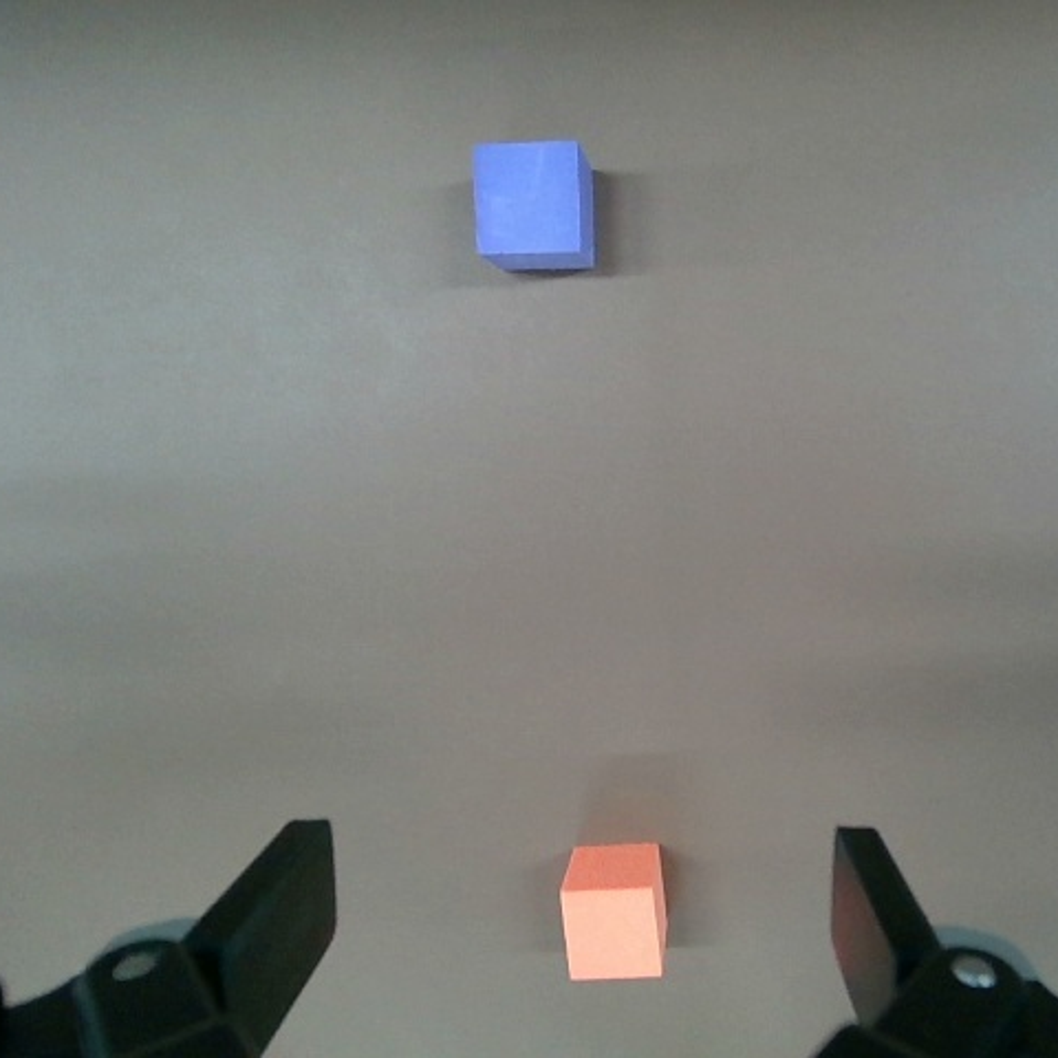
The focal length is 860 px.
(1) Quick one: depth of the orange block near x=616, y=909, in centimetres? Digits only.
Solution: 54.1
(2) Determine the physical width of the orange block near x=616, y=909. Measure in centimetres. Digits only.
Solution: 6.9
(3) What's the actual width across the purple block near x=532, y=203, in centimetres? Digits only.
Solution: 6.7
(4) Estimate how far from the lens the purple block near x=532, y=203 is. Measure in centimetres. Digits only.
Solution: 47.5
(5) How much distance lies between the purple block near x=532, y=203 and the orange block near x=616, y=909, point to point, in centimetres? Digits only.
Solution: 43.1
